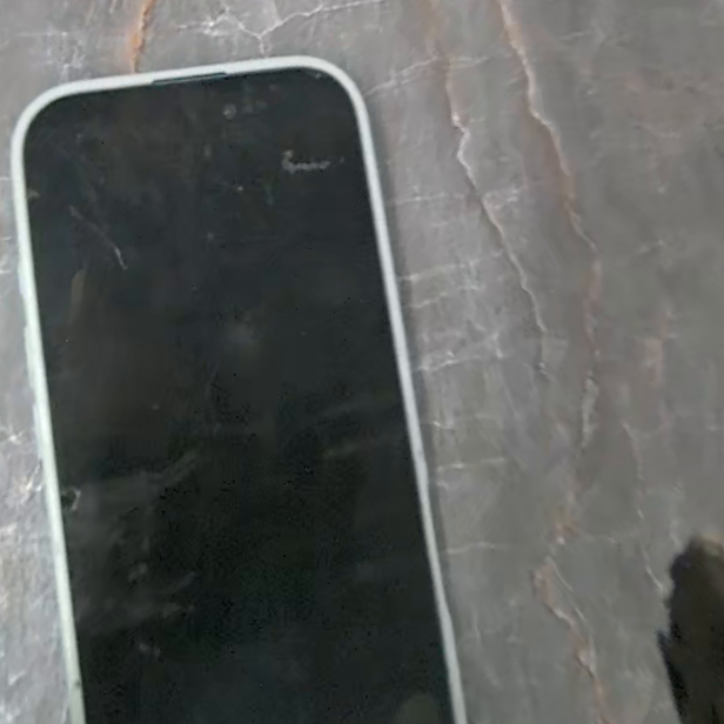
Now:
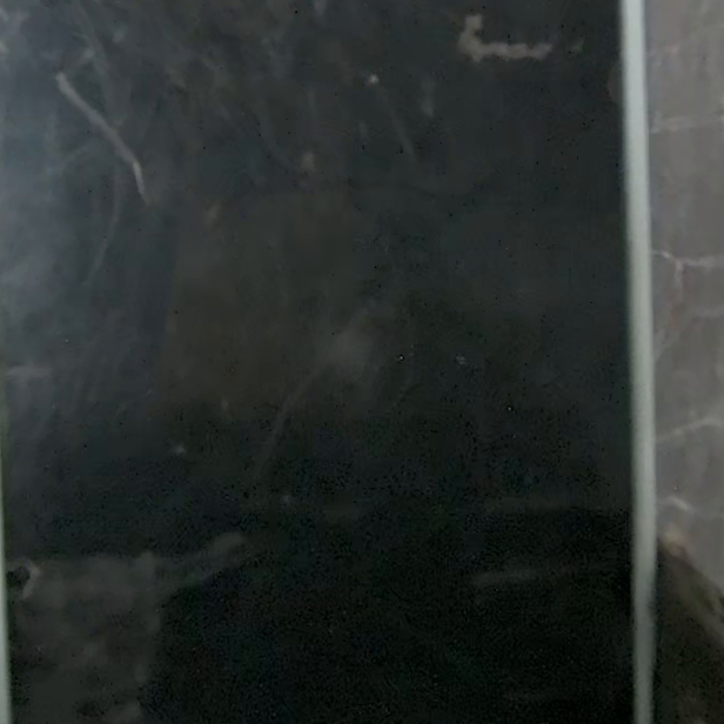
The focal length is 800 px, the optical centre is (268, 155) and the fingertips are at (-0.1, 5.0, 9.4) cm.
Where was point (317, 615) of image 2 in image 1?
[244, 492]
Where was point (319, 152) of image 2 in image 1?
[215, 230]
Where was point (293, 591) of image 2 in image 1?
[228, 480]
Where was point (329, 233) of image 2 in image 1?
[225, 273]
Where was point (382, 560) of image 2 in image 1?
[275, 452]
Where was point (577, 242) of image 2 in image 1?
[357, 262]
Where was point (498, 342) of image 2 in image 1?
[323, 319]
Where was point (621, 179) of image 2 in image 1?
[373, 230]
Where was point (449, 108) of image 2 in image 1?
[280, 199]
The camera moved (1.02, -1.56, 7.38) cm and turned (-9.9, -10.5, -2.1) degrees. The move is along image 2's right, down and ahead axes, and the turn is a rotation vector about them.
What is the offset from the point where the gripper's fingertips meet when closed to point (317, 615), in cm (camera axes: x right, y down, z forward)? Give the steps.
In image 1: (244, 492)
Lens distortion: small
With the camera's turn undone = (244, 492) rotated by (9.9, 10.5, 2.1) degrees = (380, 343)
Shift in y = 343 - 615 = -272 px
Pixels from centre = 343 - 155 = 188 px
Depth = (focal length × move down - pixels from centre × move ahead) / shift = (800 × (-1.56) - 188 × 7.38) / (-272) = (-1248 - 1387.44) / (-272) = -2635.44 / (-272) = 9.7 cm
Right of the camera ≈ 0.6 cm
Down from the camera ≈ 5.2 cm
From the fingertips = (right, down, depth) - fingertips = (0.6, 5.2, 9.7) - (-0.1, 5.0, 9.4) = (0.7, 0.2, 0.3) cm
Is that point where the fingertips would close? yes
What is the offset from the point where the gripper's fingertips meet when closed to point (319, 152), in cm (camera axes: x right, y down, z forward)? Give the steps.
In image 1: (215, 230)
Lens distortion: small, but non-square pixels can throw off triangulation
Depth by eye ≈ 9.3 cm
Right of the camera = (x - centre x) × depth / focal length = (319 - 268) × 9.3 / 800 = 0.6 cm
Down from the camera = (y - centre y) × depth / focal length = (152 - 155) × 9.3 / 800 = 0.0 cm
From the fingertips = (right, down, depth) - fingertips = (0.6, 0.0, 9.3) - (-0.1, 5.0, 9.4) = (0.7, -5.0, -0.1) cm
Is that point where the fingertips would close? no
